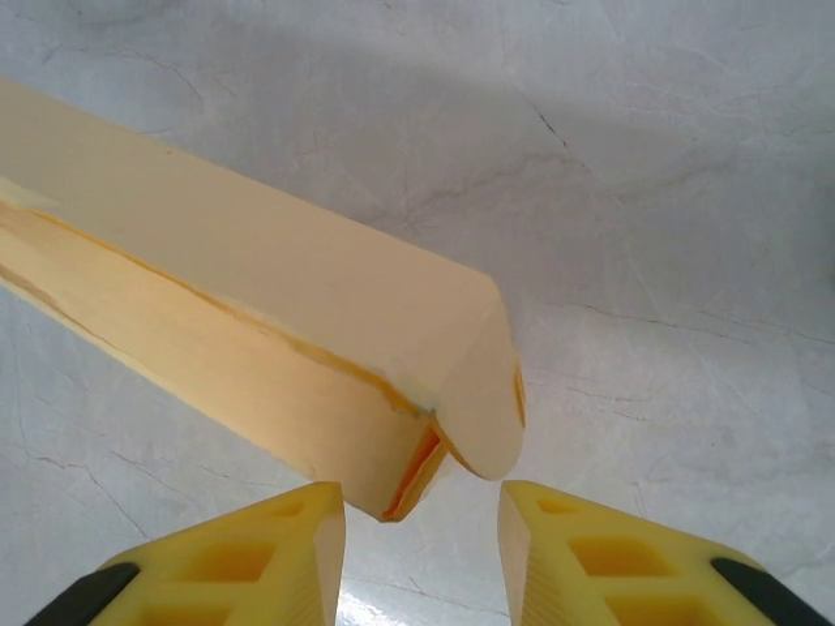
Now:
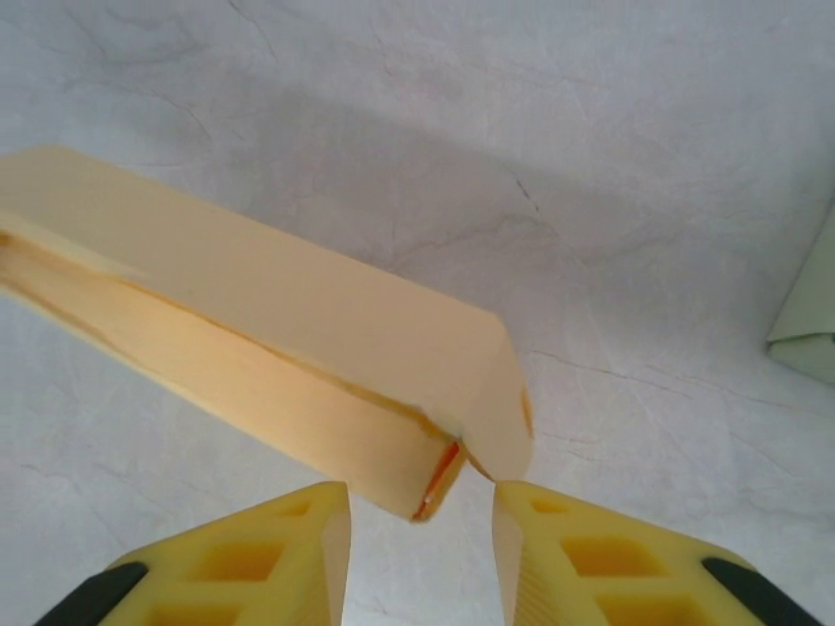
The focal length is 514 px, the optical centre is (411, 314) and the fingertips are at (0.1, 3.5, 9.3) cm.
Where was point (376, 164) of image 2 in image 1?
[381, 110]
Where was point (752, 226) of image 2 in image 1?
[819, 141]
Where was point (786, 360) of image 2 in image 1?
out of view
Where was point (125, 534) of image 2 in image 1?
[147, 523]
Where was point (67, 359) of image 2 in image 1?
[73, 346]
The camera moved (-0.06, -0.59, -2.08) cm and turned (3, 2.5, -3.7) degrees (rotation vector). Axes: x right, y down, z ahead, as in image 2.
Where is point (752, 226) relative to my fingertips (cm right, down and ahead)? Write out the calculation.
In image 1: (819, 141)
Lens distortion: small
Corrected for the turn = (819, 141) rotated by (-3, -2.5, 3.7) degrees = (787, 200)
Disparity in x = 787 - 752 = 35 px
Pixels from centre = 787 - 411 = 376 px
Depth = (focal length * move right - pixels from centre * move ahead) / disparity = (514 * (-0.06) - 376 * (-2.08)) / 35 = (-30.84 - (-782.08)) / 35 = 751.24 / 35 = 21.5 cm
Right of the camera = (x - centre x) * depth / focal length = (752 - 411) * 21.5 / 514 = 14.3 cm
Down from the camera = (y - centre y) * depth / focal length = (226 - 314) * 21.5 / 514 = -3.7 cm
From the fingertips = (right, down, depth) - fingertips = (14.3, -3.7, 21.5) - (0.1, 3.5, 9.3) = (14.2, -7.2, 12.2) cm
Between the fingers? no
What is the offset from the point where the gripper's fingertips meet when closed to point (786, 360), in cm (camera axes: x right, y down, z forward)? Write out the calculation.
In image 1: out of view, so can't triangulate
Depth: about 19.8 cm
Right of the camera: about 14.6 cm
Down from the camera: about 1.8 cm
From the fingertips = (right, down, depth) - fingertips = (14.6, 1.8, 19.8) - (0.1, 3.5, 9.3) = (14.5, -1.7, 10.5) cm
Between the fingers? no
